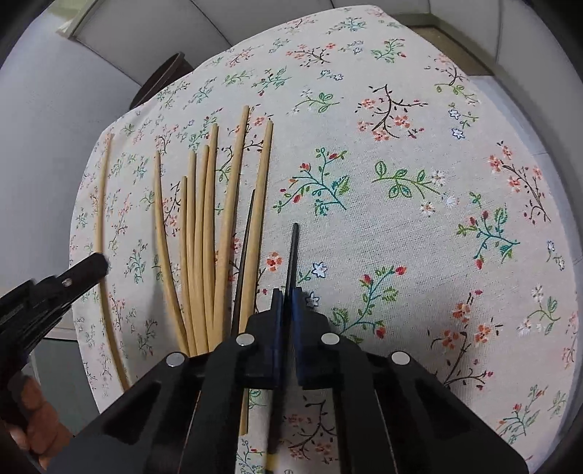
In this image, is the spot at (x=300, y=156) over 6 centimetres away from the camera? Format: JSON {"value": true}
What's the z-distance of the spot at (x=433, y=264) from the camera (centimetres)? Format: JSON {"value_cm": 9.8}
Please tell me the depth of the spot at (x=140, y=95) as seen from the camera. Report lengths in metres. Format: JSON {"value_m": 0.527}
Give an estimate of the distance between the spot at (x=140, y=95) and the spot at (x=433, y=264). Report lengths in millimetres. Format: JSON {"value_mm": 893}
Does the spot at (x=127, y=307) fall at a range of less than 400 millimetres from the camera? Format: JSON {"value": true}
